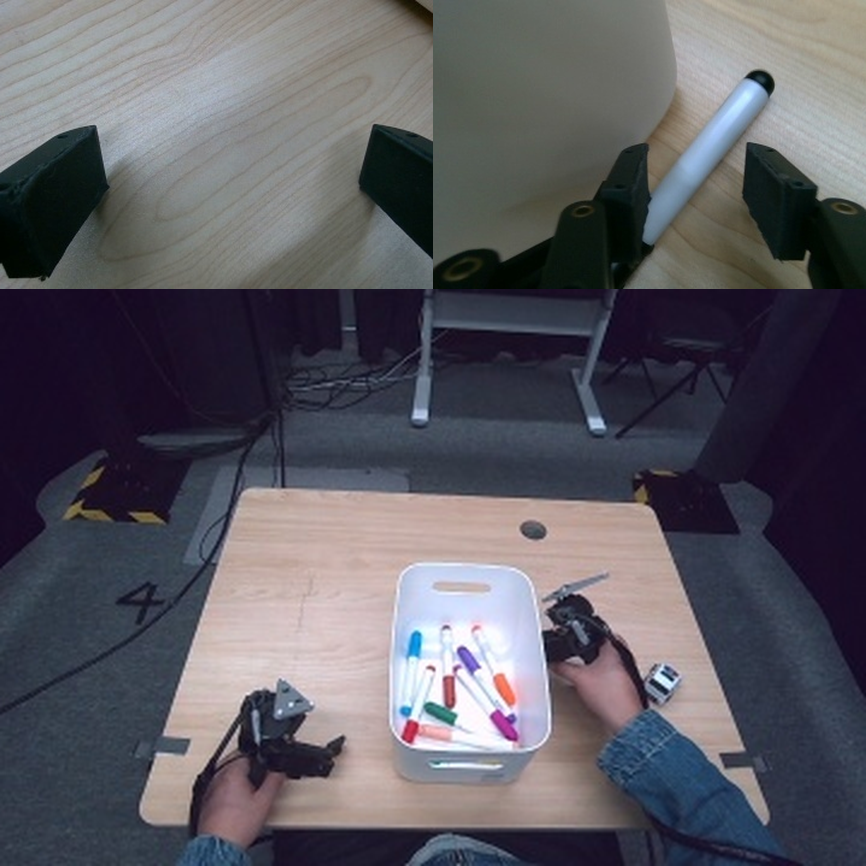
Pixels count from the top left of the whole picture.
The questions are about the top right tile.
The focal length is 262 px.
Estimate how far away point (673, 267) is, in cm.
11.1
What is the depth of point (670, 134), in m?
0.127
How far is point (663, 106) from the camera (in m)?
0.110
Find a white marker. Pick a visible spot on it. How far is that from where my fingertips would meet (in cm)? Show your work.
Where the fingertips would meet: at (694, 159), depth ≈ 11.2 cm
White marker: at (709, 149), depth ≈ 11.1 cm
Forward = object depth - fingertip depth = 11.1 - 11.2 = -0.1 cm
Right of the fingertips ≈ 0.6 cm
Down from the fingertips ≈ -0.4 cm
Distance = √(forward² + right² + down²) = √((-0.1)² + 0.6² + (-0.4)²) = 0.7 cm
